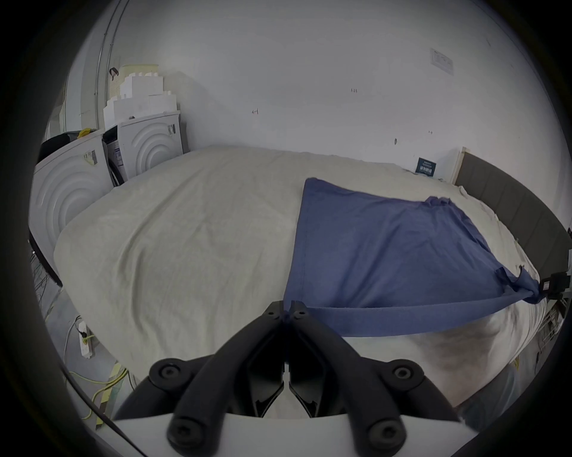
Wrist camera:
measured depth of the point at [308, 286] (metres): 0.231
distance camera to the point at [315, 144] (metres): 1.030
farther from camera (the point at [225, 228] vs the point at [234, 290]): point at [225, 228]
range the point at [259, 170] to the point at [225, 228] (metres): 0.353
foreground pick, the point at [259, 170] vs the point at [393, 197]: point at [393, 197]
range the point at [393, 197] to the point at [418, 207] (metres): 0.100
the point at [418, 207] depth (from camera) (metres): 0.420
